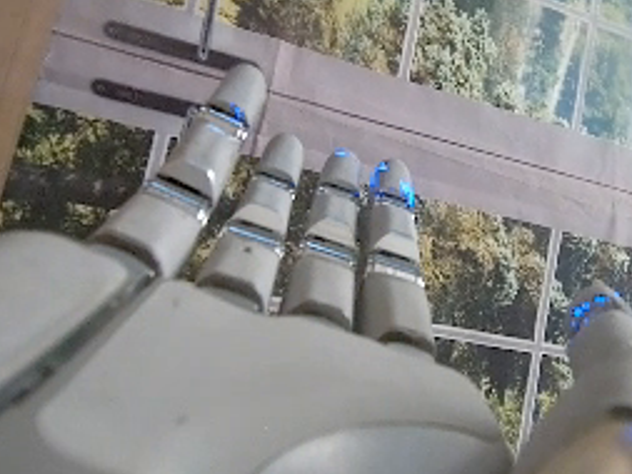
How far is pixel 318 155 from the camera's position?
1.706 ft

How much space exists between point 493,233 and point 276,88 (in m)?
0.25

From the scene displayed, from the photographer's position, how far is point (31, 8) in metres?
0.43

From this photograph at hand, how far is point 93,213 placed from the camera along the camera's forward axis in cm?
49.4

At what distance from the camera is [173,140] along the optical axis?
0.50 meters

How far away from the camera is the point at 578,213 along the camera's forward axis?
1.855ft

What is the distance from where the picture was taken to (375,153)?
1.729 ft

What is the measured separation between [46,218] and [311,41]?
10.27 inches

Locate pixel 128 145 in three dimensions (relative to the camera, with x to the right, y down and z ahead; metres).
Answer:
(-0.152, -0.073, 0.494)

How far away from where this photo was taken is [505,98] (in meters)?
0.55

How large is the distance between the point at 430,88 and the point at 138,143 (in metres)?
0.27

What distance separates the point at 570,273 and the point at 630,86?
20.6cm

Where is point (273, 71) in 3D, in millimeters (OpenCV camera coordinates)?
(-35, -140, 509)

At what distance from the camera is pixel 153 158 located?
49.7 centimetres

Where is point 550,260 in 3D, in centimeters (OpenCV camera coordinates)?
(25.1, 2.3, 56.5)

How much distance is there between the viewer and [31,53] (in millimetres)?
450

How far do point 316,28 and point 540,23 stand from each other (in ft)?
0.79

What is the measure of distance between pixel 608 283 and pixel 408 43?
324 mm
